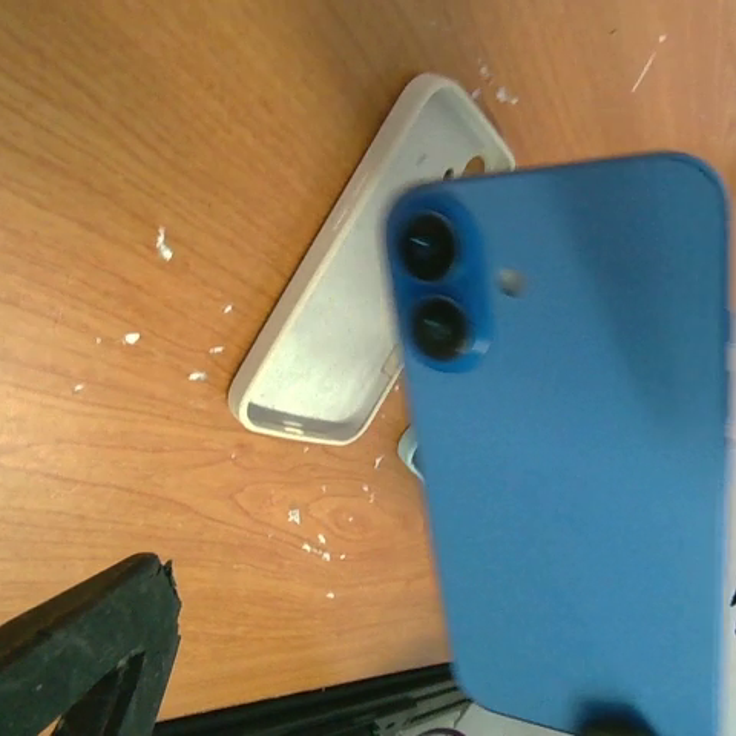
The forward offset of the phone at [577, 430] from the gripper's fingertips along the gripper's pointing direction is four centimetres.
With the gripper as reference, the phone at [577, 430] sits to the right.
